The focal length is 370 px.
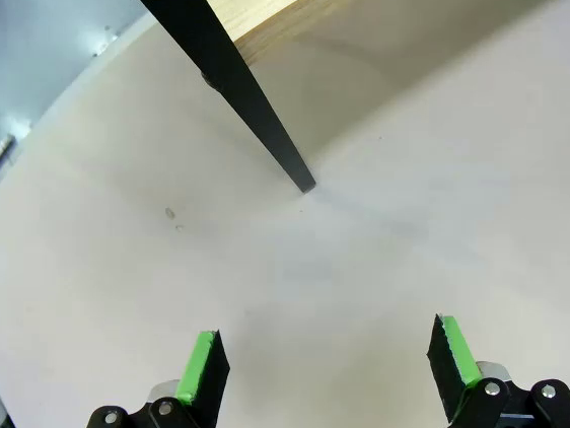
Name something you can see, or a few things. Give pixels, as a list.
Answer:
- shelf leg (248, 92)

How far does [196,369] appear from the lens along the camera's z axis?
109 mm

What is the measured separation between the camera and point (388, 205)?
239 mm

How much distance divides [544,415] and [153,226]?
10.41 inches

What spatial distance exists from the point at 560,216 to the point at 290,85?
22.4 cm

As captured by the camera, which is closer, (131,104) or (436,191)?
(436,191)

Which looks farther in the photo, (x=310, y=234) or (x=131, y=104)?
(x=131, y=104)

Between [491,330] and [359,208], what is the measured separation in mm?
126

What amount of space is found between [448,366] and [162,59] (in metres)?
0.308

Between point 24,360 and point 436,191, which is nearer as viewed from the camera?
point 436,191

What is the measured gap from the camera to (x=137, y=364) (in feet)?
0.835

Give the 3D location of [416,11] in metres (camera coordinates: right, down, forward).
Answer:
(0.105, -0.169, 0.258)

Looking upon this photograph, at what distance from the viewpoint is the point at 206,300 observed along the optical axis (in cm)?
25.2

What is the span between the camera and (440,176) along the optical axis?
23.6 cm

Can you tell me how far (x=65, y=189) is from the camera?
290mm

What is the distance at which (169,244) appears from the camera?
26.3 centimetres

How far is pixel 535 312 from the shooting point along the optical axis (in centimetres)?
20.9

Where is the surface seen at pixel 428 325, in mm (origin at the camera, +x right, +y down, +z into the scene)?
(95, 73, 222)
